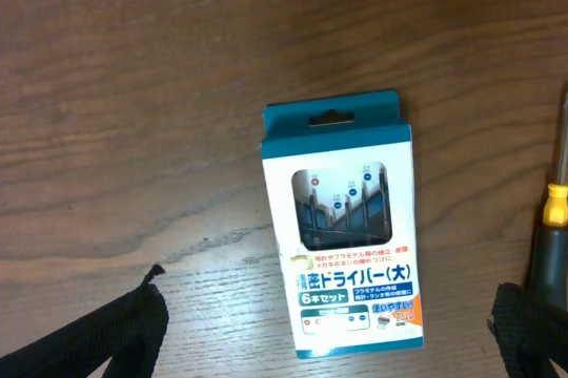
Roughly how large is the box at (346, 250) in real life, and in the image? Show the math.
Physical size: about 14.7 cm
Edge pixels: (332, 98), (356, 352)
Apparent size = sqrt((356 - 332)^2 + (352 - 98)^2) = 255 px
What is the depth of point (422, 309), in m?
0.218
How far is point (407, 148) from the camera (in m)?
0.171
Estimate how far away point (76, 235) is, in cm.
20.8
